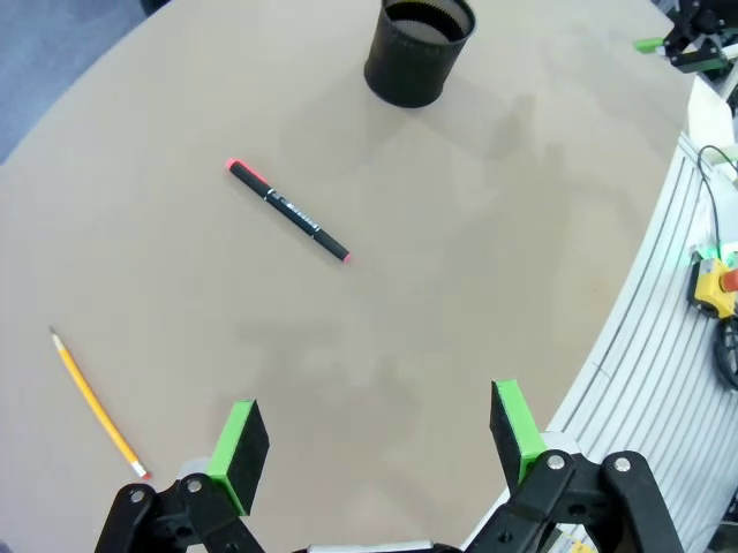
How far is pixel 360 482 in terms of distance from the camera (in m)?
0.322

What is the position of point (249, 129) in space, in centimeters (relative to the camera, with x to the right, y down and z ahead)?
(-11.5, -14.5, 35.7)

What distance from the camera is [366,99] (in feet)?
1.248

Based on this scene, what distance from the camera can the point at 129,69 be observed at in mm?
348

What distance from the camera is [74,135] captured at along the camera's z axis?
0.328 m

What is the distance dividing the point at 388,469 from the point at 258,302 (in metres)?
0.176

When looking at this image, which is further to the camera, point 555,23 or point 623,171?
point 555,23

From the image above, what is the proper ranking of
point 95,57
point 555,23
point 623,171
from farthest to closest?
point 95,57 → point 555,23 → point 623,171

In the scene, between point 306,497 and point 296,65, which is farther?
point 296,65

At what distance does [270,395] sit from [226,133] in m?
0.238

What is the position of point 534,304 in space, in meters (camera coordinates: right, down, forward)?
(0.149, 0.017, 0.372)

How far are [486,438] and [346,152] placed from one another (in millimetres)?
285

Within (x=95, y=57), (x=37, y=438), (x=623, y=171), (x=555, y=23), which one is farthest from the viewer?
(x=95, y=57)

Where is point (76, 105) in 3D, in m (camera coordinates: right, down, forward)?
(-0.315, -0.191, 0.333)

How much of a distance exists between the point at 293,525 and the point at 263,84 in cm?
40.4

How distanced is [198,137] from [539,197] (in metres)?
0.334

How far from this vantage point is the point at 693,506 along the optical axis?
51.3 centimetres

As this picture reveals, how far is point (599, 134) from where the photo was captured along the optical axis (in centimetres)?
42.3

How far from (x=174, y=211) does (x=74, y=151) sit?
142mm

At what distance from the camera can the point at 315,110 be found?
37.0 centimetres

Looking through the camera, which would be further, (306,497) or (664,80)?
(664,80)

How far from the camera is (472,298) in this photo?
0.363 m

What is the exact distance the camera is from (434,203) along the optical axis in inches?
14.66
